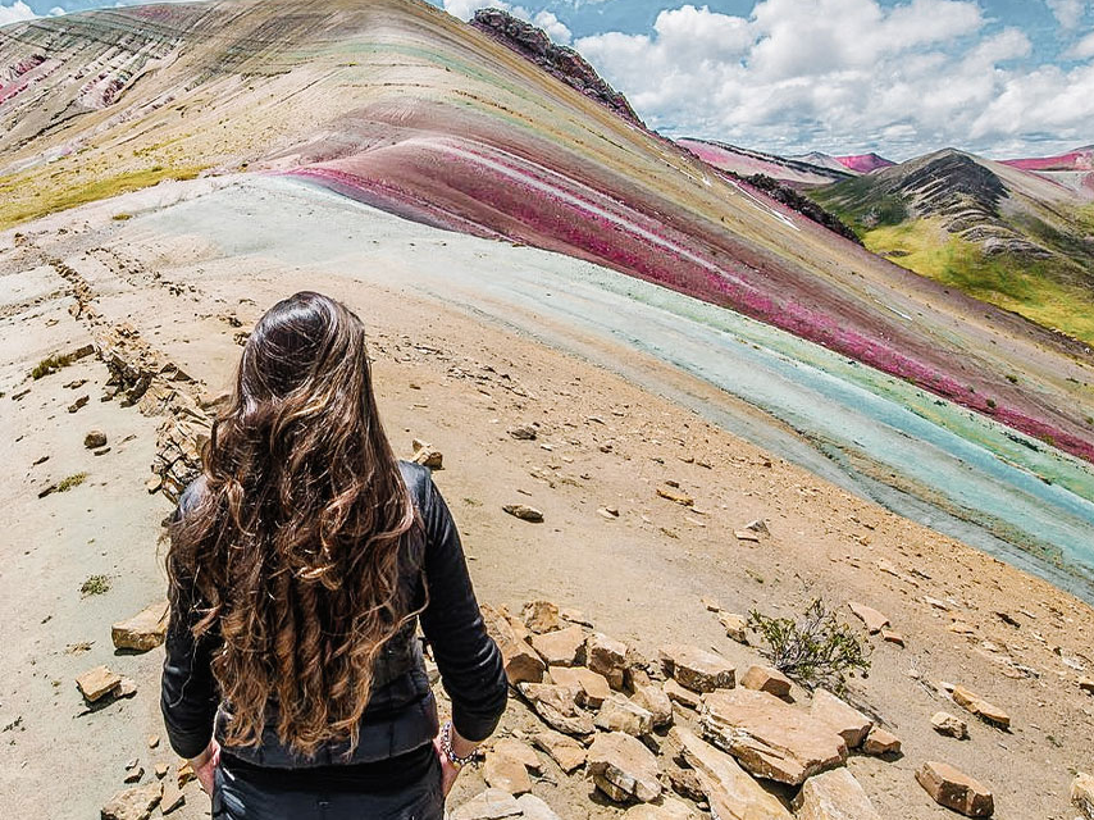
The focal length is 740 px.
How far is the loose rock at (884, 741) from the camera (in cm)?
619.5
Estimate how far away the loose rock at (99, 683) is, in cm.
508.2
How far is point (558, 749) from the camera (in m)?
4.93
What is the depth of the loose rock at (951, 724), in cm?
727.7
